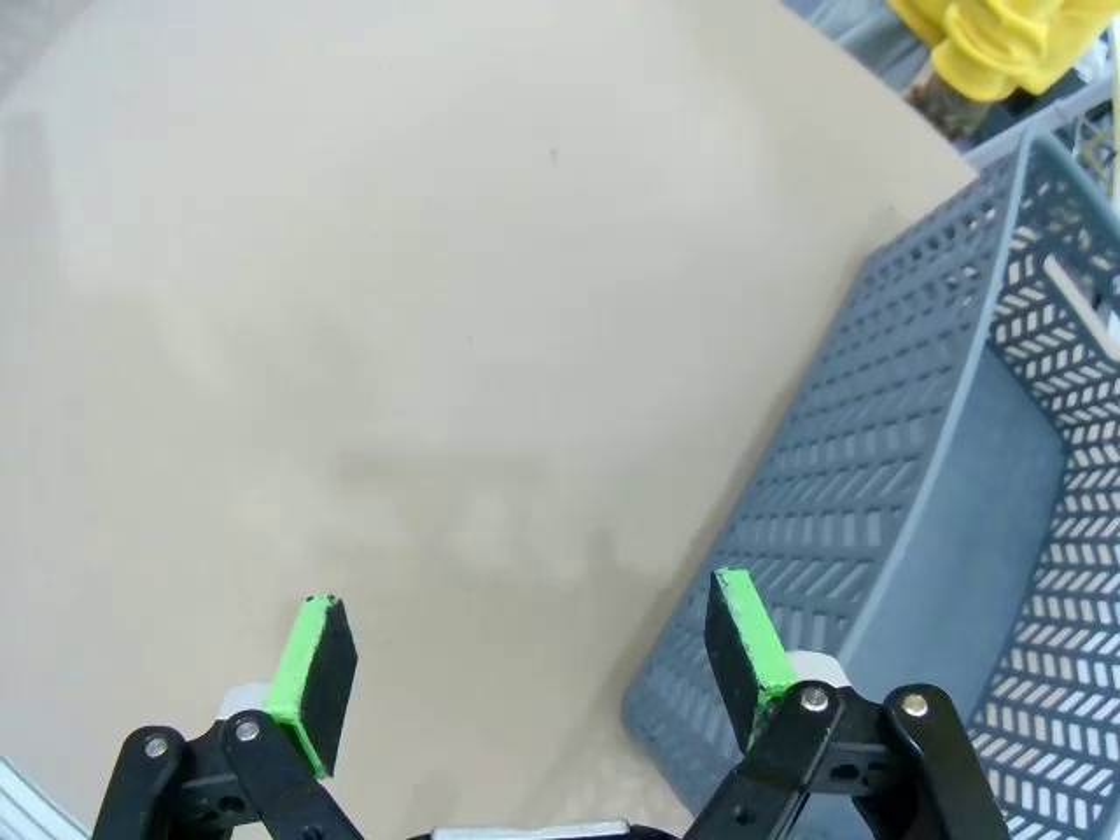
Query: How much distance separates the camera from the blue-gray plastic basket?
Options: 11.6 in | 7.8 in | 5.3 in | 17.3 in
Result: 11.6 in
